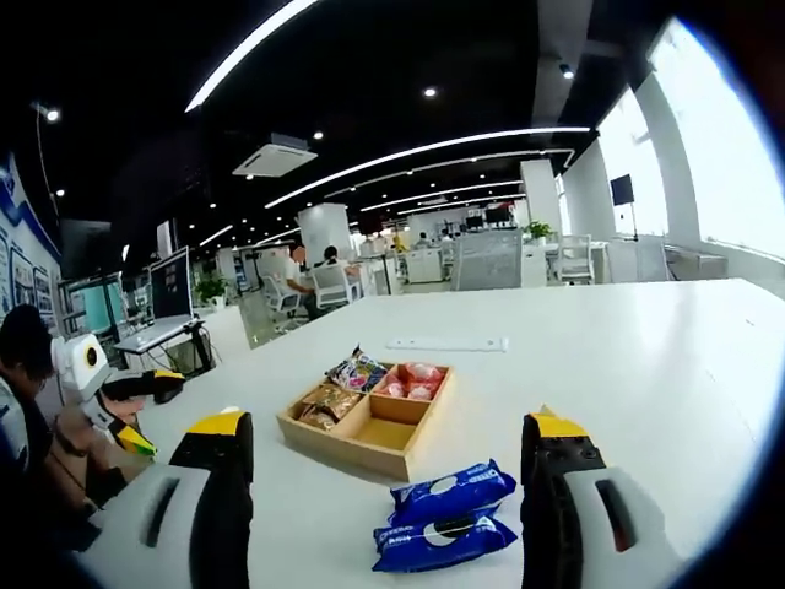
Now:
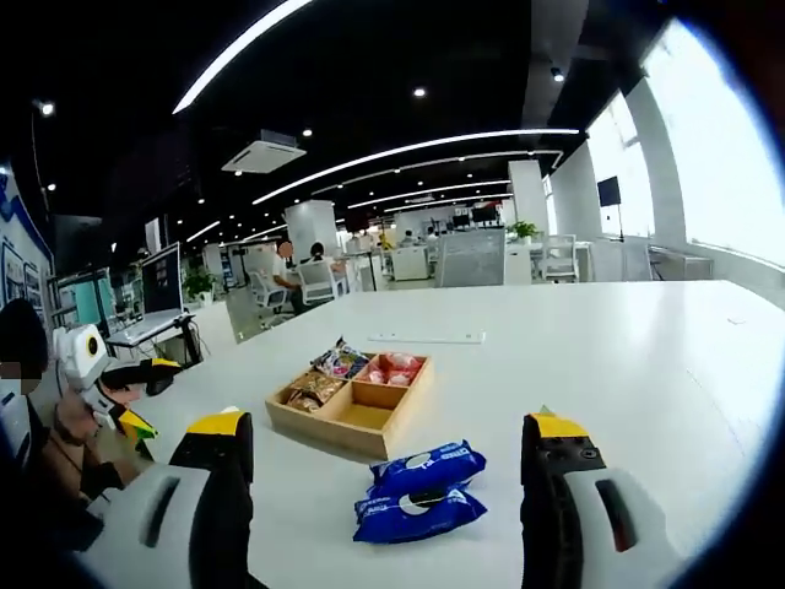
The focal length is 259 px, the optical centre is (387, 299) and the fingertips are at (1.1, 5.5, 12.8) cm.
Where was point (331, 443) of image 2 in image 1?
[348, 463]
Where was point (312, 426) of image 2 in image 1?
[327, 444]
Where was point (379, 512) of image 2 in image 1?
[402, 543]
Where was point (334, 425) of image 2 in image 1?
[351, 444]
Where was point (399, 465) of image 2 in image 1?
[422, 490]
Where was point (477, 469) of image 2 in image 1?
[507, 492]
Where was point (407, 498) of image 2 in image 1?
[432, 527]
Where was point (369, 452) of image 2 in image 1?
[389, 473]
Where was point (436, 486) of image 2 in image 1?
[463, 511]
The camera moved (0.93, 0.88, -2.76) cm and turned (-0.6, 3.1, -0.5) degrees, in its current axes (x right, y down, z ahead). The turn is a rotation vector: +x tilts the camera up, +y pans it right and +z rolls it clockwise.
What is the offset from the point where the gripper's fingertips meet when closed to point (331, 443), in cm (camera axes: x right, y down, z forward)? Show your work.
In image 1: (348, 463)
Lens distortion: too large to triangulate
Depth by eye ≈ 30.1 cm
Right of the camera ≈ -7.4 cm
Down from the camera ≈ 19.2 cm
From the fingertips = (right, down, depth) − fingertips = (-7.4, 19.2, 30.1) − (1.1, 5.5, 12.8) = (-8.5, 13.7, 17.3) cm
Would the fingertips close on that exact spot? no
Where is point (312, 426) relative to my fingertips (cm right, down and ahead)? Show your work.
In image 1: (327, 444)
Lens distortion: too large to triangulate
Depth by eye ≈ 30.7 cm
Right of the camera ≈ -10.1 cm
Down from the camera ≈ 17.0 cm
From the fingertips = (right, down, depth) − fingertips = (-10.1, 17.0, 30.7) − (1.1, 5.5, 12.8) = (-11.2, 11.5, 17.9) cm
Would the fingertips close on that exact spot? no
